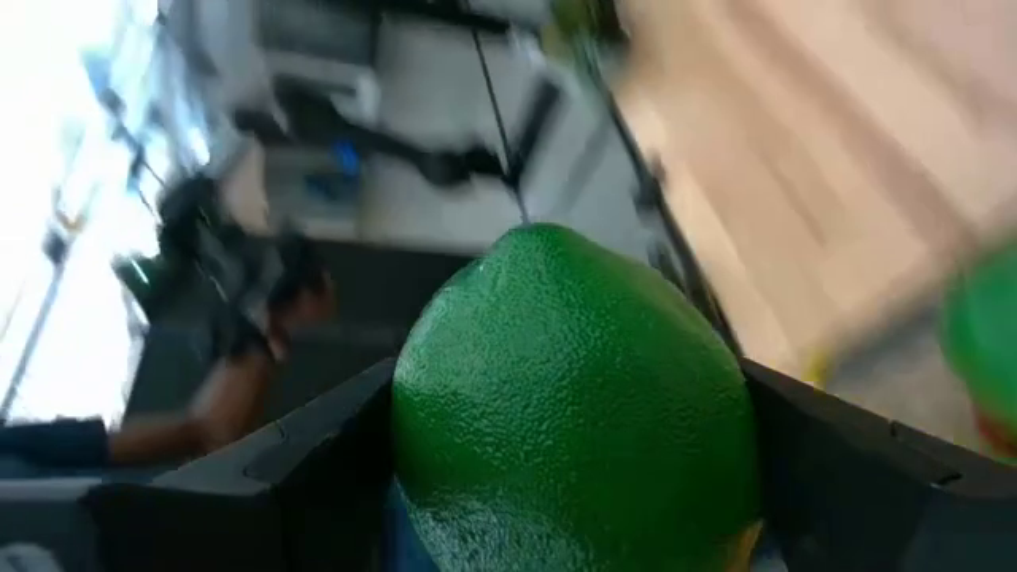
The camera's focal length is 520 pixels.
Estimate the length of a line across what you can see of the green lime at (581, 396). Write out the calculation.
Actual span ≈ 6.0 cm
Edge pixels: (393, 396), (749, 396)
Apparent span = 749 - 393 = 356 px
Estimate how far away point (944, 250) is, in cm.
30.0
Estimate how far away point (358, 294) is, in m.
2.328
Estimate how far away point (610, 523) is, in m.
0.073
